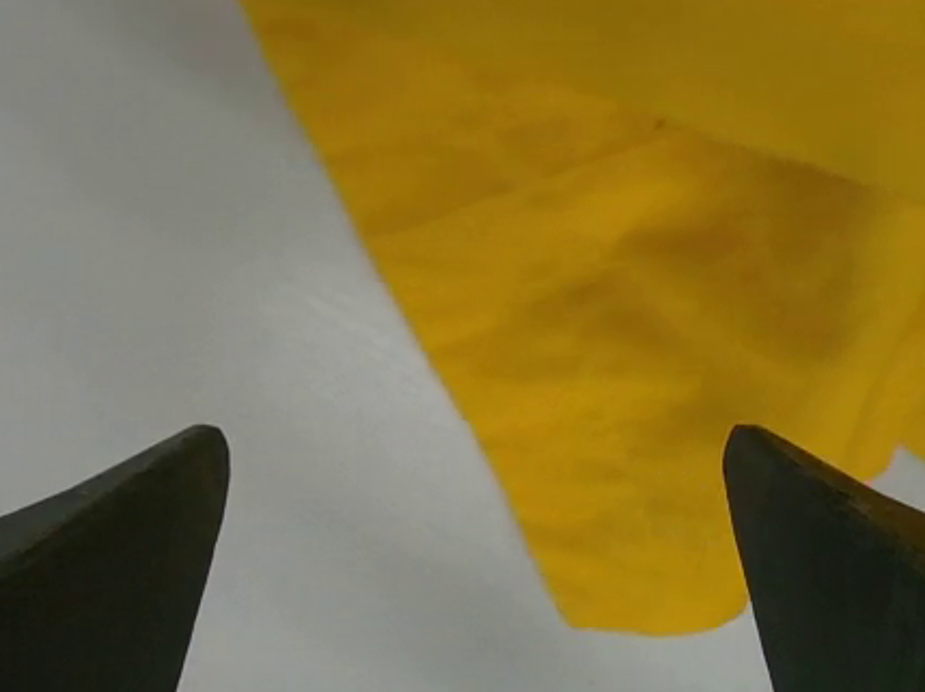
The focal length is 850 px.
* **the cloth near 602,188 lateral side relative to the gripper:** right
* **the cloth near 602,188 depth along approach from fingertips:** 7cm
